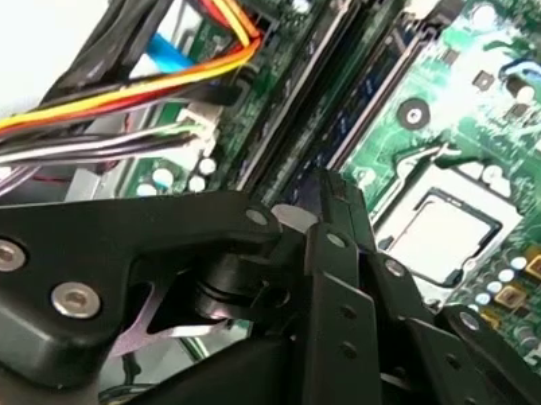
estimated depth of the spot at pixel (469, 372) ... 89 mm
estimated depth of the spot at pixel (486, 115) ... 191 mm
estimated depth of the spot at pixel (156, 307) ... 101 mm
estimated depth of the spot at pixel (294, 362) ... 79 mm
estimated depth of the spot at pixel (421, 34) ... 165 mm
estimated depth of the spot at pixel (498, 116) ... 191 mm
